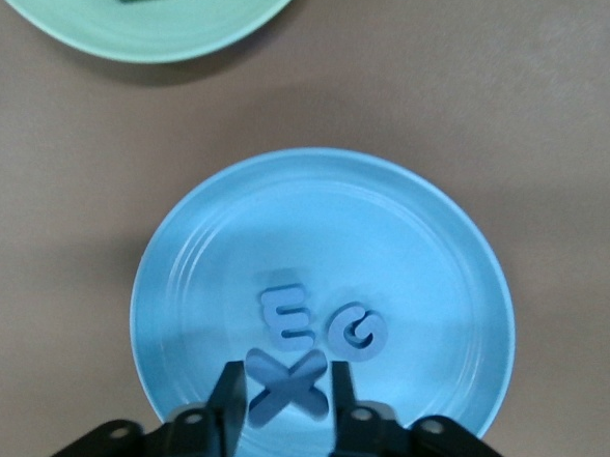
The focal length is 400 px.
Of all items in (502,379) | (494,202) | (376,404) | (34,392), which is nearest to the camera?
(376,404)

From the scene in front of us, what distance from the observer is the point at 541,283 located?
21.3cm

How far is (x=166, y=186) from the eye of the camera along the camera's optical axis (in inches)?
9.04

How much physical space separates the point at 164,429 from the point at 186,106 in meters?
0.165

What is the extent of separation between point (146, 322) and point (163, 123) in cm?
10.9

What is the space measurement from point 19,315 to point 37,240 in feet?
0.172

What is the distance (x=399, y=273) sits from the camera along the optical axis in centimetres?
21.0

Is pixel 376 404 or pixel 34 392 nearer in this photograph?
pixel 376 404

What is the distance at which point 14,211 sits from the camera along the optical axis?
0.244 m

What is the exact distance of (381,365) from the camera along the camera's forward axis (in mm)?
219

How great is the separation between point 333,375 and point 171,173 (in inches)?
5.78

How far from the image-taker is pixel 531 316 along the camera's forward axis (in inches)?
8.55

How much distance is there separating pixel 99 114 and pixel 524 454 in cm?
31.5

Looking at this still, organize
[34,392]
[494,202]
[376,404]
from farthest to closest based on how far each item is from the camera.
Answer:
[34,392], [494,202], [376,404]

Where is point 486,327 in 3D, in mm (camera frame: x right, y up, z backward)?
(90, -50, -197)

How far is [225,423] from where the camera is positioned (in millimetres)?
123

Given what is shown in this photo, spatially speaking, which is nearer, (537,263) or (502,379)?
(502,379)

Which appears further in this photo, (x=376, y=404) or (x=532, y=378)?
(x=532, y=378)

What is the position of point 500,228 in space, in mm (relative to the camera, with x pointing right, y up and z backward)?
(105, 0, -211)

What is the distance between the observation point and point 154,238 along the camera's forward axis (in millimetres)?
203

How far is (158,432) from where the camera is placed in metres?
0.117

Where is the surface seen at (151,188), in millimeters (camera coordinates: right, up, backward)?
(-87, 23, -231)

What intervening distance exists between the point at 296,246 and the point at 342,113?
7.4cm
